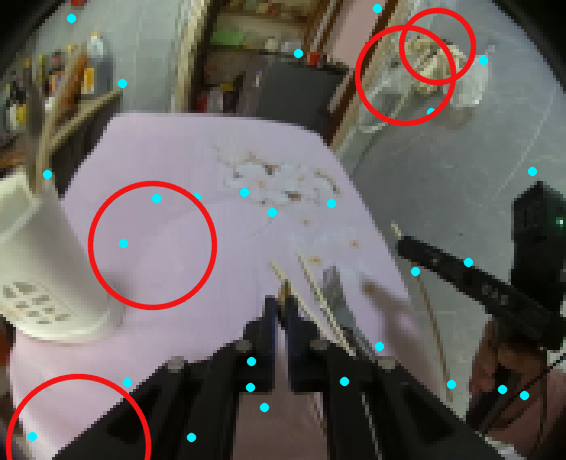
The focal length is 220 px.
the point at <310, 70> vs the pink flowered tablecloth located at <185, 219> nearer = the pink flowered tablecloth located at <185, 219>
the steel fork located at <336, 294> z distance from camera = 22.0 centimetres
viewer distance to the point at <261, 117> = 104.4 centimetres
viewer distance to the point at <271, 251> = 22.8 centimetres
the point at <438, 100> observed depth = 47.8 centimetres
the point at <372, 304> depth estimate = 22.6 centimetres
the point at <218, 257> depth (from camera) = 20.7 centimetres
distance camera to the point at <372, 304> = 22.5 centimetres
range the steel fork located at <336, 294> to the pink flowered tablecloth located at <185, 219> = 18.2 centimetres
